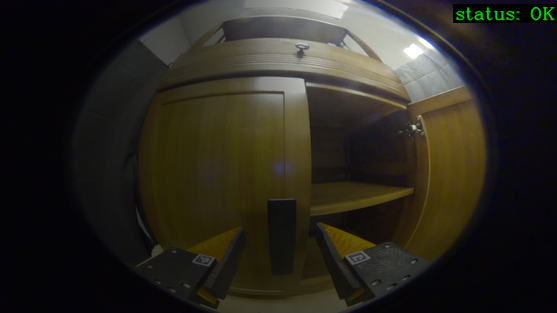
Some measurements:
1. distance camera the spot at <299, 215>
15.0cm
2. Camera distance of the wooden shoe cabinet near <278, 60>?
15.1cm
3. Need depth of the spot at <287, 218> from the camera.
13.3cm
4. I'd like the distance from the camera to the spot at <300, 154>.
15.2cm
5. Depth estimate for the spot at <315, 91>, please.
18.3cm
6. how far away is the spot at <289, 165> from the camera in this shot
15.0cm
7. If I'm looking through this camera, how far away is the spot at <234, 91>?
14.1cm
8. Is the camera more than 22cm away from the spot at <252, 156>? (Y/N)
N
